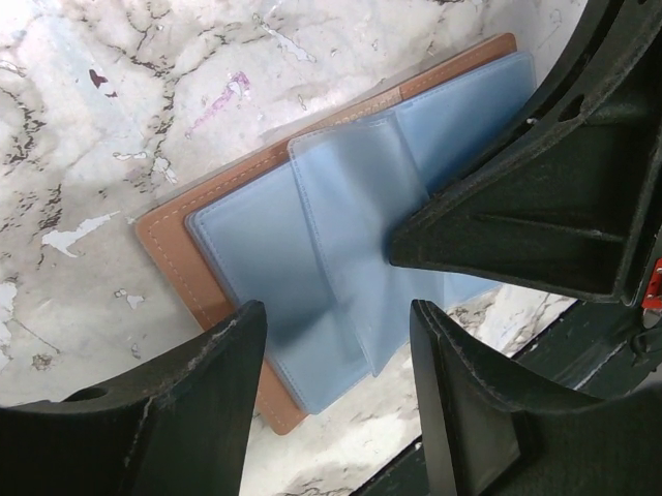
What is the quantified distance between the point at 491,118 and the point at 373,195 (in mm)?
59

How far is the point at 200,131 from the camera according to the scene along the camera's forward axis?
0.462 ft

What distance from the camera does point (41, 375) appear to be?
0.141 metres

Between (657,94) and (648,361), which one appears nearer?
(657,94)

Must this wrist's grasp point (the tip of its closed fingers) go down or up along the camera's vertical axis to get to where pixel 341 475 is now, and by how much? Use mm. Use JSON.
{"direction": "down", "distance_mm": 90}

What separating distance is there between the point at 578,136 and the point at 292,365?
12.4 centimetres

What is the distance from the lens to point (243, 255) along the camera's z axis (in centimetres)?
15.2

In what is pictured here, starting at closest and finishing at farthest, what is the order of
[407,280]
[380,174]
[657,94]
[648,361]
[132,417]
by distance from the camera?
[132,417], [657,94], [380,174], [407,280], [648,361]

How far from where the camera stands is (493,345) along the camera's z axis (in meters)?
0.243

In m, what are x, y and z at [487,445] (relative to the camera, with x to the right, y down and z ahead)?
(0.023, 0.029, 0.064)

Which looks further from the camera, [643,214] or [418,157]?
[418,157]

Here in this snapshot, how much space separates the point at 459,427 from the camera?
81 mm

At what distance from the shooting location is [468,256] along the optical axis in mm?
160

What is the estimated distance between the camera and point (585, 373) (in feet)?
0.981

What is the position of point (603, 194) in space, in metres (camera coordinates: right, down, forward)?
(0.087, -0.017, 0.136)

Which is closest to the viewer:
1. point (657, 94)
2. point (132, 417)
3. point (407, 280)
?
point (132, 417)

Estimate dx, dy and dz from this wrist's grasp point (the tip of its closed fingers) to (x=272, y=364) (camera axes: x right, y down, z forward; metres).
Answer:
(-0.024, 0.022, 0.018)

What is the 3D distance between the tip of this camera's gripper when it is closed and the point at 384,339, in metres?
0.046

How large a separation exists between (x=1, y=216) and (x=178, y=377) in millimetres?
79

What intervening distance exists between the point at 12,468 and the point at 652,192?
0.499 feet

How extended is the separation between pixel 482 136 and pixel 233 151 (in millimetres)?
98

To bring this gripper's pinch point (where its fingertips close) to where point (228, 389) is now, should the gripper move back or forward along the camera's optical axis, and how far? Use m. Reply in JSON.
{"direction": "back", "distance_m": 0.044}

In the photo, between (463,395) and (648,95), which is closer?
(463,395)

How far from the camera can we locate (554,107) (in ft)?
0.438

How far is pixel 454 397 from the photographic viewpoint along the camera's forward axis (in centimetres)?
8.4

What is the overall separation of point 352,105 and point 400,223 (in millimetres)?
48

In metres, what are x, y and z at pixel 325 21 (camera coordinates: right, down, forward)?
(-0.002, -0.075, 0.149)
